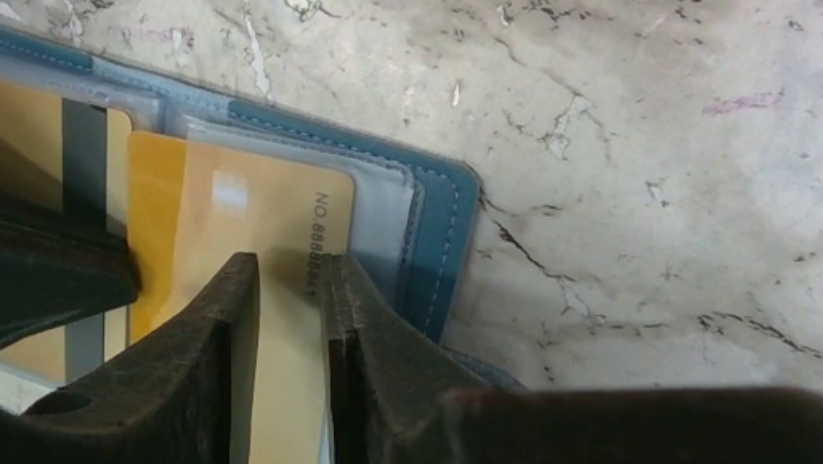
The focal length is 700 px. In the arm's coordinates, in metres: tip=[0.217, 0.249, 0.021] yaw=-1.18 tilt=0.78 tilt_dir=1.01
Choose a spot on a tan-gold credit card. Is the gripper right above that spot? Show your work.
Tan-gold credit card: at (222, 201)
Where the gripper would land: (304, 259)
Gap right in the picture ≈ -0.021 m
Gap up in the picture ≈ 0.011 m
Picture right, in the arm's axes = (cos(yaw), sin(yaw)) = (cos(-1.18), sin(-1.18)) = (0.381, -0.925)
Picture up, in the arm's axes = (-sin(yaw), cos(yaw)) = (0.925, 0.381)
Move = gap right × picture right + gap up × picture up = -0.021 × (0.381, -0.925) + 0.011 × (0.925, 0.381) = (0.002, 0.024) m
Target = tip + move = (0.217, 0.249) + (0.002, 0.024) = (0.219, 0.273) m
Distance to move = √(0.002² + 0.024²) = 0.024 m
Lined up (within 0.02 m)? 0.024 ≥ 0.02, so no
